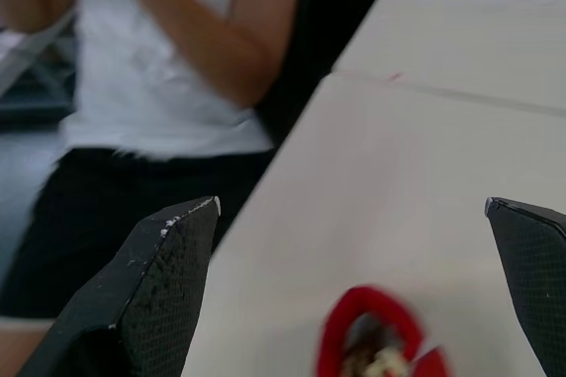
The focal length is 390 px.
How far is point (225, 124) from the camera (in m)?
0.612
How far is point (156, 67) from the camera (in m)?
0.563
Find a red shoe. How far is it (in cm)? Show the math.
Location: (386, 372)
Opposite edges: (320, 352), (441, 352)
Apparent size = 441 − 320 = 121 px
Real size ≈ 5.8 cm
Depth = focal length × real size / apparent size = 390 × 5.8 / 121 = 18.7 cm
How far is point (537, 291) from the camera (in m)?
0.080
